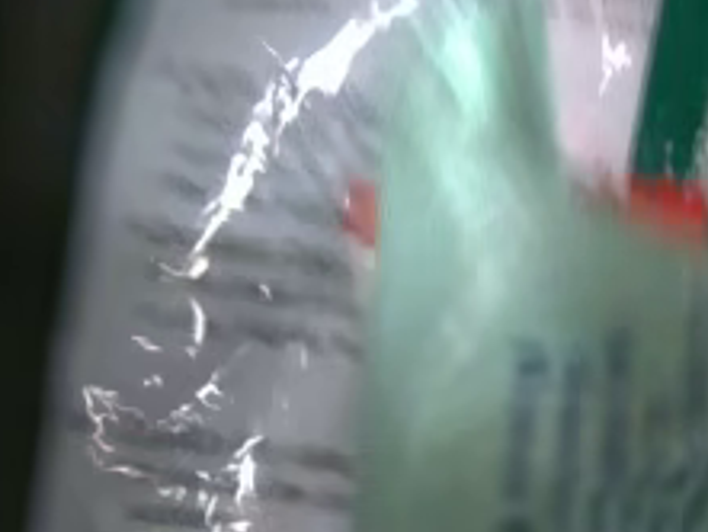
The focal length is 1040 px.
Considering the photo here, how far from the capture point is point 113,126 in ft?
0.35

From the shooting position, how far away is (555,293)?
85mm

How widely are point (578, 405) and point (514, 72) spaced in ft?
0.11

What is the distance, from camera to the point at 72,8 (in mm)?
113

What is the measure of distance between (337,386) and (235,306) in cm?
1.2

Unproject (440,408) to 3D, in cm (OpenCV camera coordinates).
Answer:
(0.7, 1.2, 8.6)

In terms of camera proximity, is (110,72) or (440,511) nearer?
(440,511)

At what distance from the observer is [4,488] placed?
0.11 metres

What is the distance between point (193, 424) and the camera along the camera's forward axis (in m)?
0.10

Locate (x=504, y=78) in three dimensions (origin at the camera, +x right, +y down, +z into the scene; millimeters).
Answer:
(14, -17, 96)

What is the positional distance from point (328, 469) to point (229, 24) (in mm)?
44

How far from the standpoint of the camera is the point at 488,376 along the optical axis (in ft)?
0.28

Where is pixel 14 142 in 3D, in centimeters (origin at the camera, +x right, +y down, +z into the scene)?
(-3.1, -1.1, 11.1)

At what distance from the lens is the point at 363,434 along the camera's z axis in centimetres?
8.8

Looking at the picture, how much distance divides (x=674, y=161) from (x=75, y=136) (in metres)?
0.06

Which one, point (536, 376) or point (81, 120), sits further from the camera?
point (81, 120)

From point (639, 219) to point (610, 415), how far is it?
0.066ft

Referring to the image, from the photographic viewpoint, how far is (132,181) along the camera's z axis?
10.5 cm

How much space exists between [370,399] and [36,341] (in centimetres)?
3.6

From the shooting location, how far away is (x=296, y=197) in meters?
0.10

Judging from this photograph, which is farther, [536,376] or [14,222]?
[14,222]
